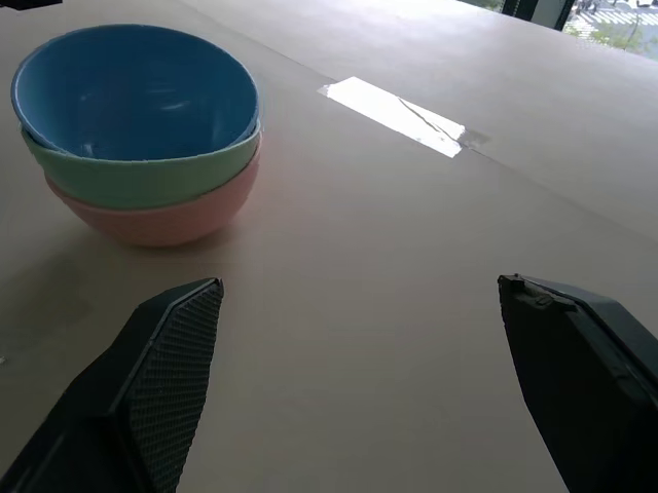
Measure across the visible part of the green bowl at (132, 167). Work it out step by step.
Actual span ~ 10.3 cm
Endpoints: (44, 170), (247, 164)
Apparent span = sqrt((247 - 44)**2 + (170 - 164)**2) = 203 px
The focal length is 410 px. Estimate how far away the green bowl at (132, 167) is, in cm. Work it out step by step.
Distance = focal length * actual span / apparent span = 410 * 10.3 / 203 = 20.8 cm
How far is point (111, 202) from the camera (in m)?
0.210
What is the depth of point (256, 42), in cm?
53.7
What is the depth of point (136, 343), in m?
0.067
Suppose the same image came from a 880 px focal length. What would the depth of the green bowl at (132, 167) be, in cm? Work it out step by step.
Distance = focal length * actual span / apparent span = 880 * 10.3 / 203 = 44.7 cm
